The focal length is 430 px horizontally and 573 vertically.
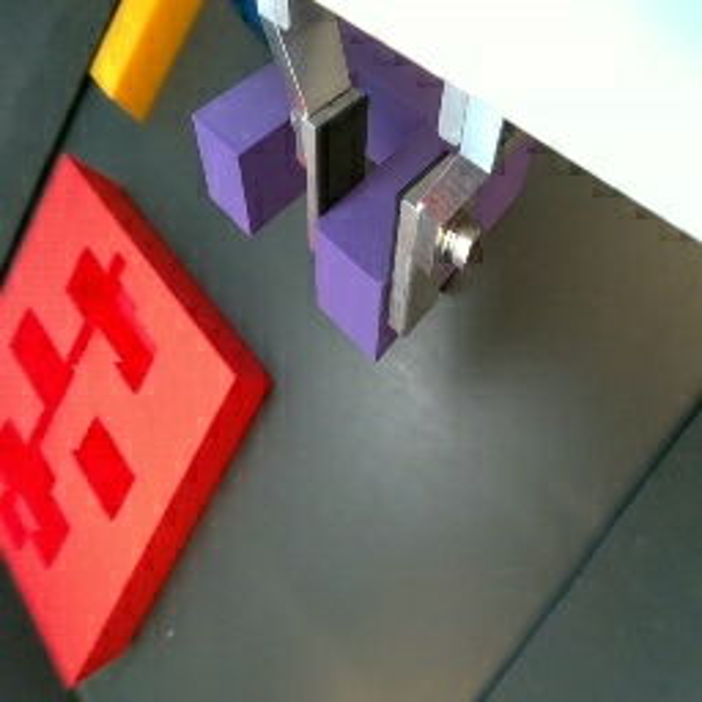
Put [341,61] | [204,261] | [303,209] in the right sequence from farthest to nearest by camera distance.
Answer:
[204,261] → [303,209] → [341,61]

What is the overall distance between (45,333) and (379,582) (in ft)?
1.115

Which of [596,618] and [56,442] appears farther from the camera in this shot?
[56,442]

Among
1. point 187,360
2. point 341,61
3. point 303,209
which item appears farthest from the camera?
point 303,209

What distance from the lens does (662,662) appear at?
207 millimetres

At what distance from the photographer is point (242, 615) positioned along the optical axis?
13.22 inches

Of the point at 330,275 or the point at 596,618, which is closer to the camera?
the point at 330,275

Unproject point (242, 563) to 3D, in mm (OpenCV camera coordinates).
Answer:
(-79, 124, 339)

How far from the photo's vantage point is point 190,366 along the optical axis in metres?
0.304

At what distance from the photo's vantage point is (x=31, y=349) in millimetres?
384

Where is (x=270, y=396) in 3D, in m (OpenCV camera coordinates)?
(-0.057, 0.025, 0.340)

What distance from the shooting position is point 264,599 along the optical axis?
33.0 cm

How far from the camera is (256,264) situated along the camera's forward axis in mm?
352

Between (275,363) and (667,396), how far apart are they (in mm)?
260

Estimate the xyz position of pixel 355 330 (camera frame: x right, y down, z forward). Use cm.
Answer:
(0.4, -0.6, 15.4)

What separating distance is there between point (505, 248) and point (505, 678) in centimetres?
20.4

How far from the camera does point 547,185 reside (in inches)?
10.94

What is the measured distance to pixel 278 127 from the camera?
0.175 meters

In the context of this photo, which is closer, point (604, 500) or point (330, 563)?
point (604, 500)

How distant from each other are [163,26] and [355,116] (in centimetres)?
32.8

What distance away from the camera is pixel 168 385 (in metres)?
0.309

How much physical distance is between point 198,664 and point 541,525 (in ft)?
0.909
